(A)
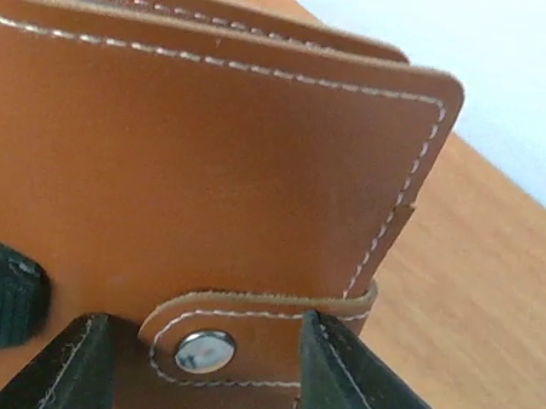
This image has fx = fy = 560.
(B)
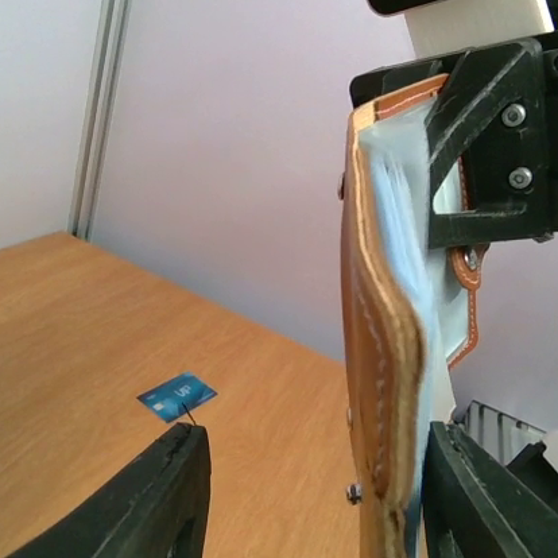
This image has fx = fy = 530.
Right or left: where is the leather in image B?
right

